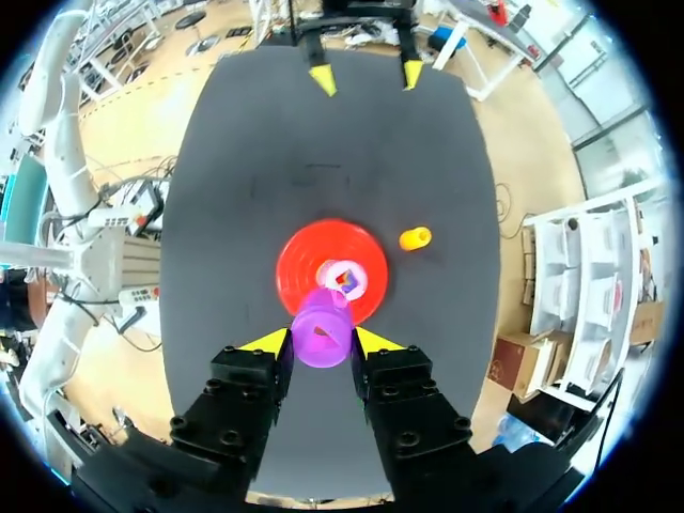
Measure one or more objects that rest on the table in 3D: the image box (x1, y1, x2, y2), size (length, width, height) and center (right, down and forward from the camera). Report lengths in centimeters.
1. yellow cup: [399, 227, 432, 251], [3.7, 3.0, 4.9], [11.4, -2.5, 34.3] cm

